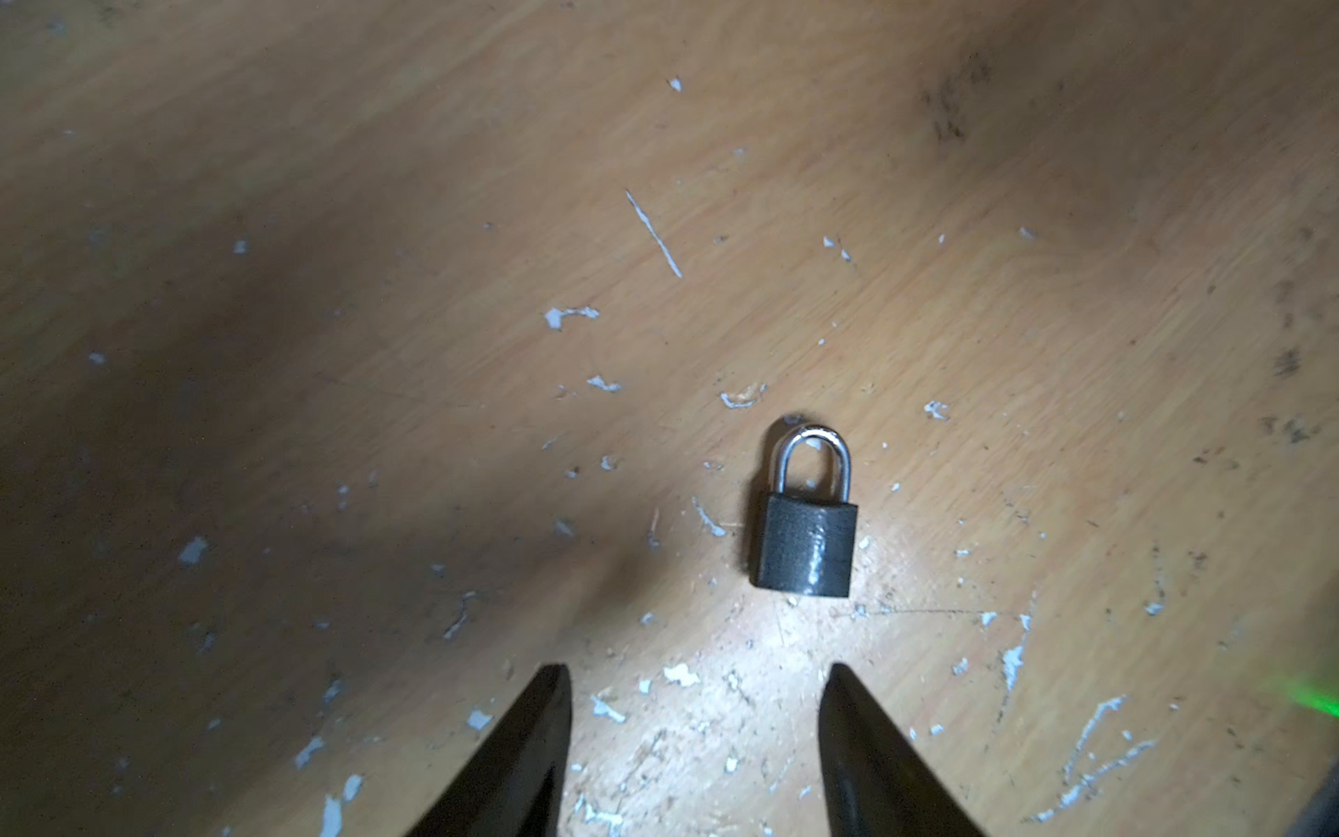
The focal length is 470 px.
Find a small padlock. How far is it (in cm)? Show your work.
Location: (806, 553)
Edge pixels: (766, 503), (856, 516)
Apparent size = sqrt((856 - 766)^2 + (516 - 503)^2) = 91 px
Actual size: about 3.0 cm
Depth = focal length * actual size / apparent size = 470 * 3.0 / 91 = 15.5 cm
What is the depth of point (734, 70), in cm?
16.5
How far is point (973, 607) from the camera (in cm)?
16.5
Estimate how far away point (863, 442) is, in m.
0.163
